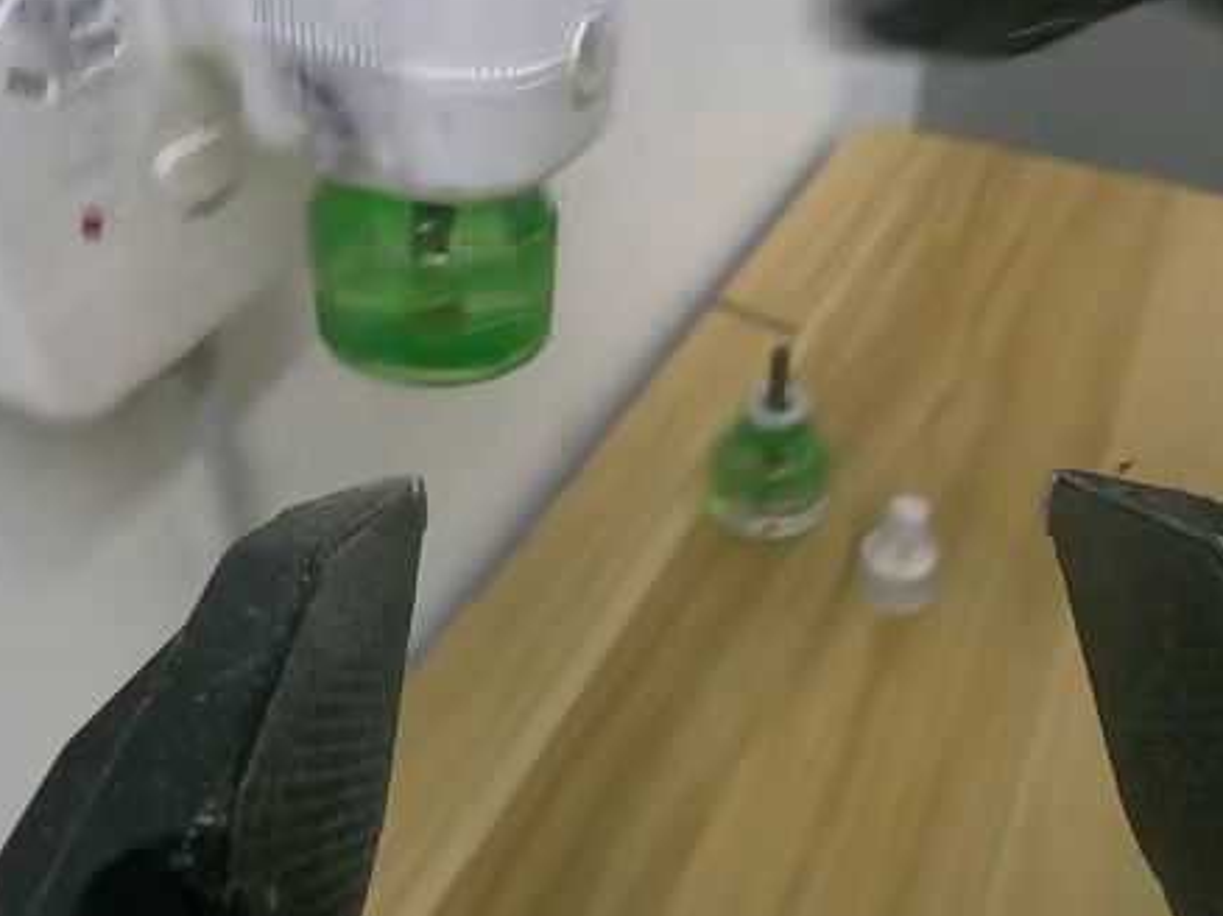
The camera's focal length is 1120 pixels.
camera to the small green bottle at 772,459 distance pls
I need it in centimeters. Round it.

40 centimeters.

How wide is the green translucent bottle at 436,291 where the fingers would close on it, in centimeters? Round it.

4 centimeters.

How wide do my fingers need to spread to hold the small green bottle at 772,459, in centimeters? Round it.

4 centimeters.

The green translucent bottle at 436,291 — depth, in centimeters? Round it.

18 centimeters.

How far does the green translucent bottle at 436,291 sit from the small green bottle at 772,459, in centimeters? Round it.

23 centimeters.

